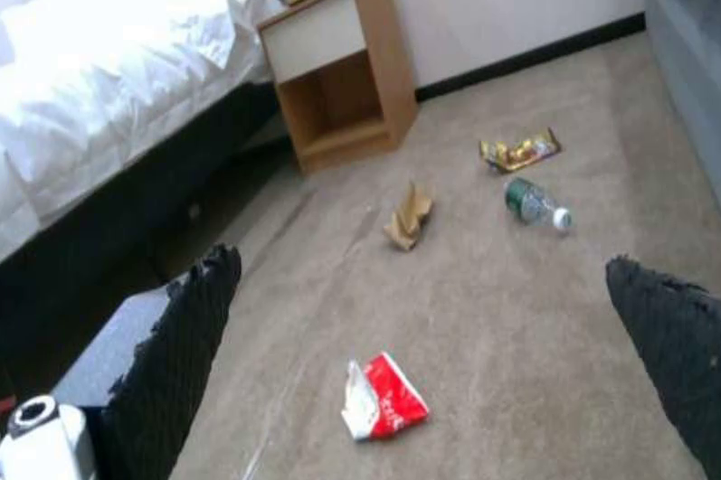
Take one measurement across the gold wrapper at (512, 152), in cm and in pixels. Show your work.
True size ≈ 20.0 cm
Endpoints: (481, 159), (559, 143)
Apparent size = √((559 − 481)² + (159 − 143)²) = 80 px
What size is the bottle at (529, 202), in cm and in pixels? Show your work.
True size ≈ 15.0 cm
Endpoints: (507, 185), (566, 231)
Apparent size = √((566 − 507)² + (231 − 185)²) = 75 px
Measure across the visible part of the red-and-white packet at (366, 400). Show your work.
True size ≈ 11.4 cm
Endpoints: (342, 412), (407, 380)
Apparent size = √((407 − 342)² + (412 − 380)²) = 72 px
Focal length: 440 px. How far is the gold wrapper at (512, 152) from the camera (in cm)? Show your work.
Distance = focal length × true size / apparent size = 440 × 20.0 / 80 = 110.0 cm
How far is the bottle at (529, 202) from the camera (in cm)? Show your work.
Distance = focal length × true size / apparent size = 440 × 15.0 / 75 = 88.0 cm
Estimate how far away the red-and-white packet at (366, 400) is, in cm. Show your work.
Distance = focal length × true size / apparent size = 440 × 11.4 / 72 = 69.7 cm
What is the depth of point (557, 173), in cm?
102.4
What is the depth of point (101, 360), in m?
0.080
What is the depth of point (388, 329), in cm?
83.7
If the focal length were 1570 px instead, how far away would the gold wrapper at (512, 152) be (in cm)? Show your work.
Distance = focal length × true size / apparent size = 1570 × 20.0 / 80 = 392.5 cm
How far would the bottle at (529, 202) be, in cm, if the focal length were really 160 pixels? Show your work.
Distance = focal length × true size / apparent size = 160 × 15.0 / 75 = 32.0 cm
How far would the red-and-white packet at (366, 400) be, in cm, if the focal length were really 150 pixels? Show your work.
Distance = focal length × true size / apparent size = 150 × 11.4 / 72 = 23.8 cm
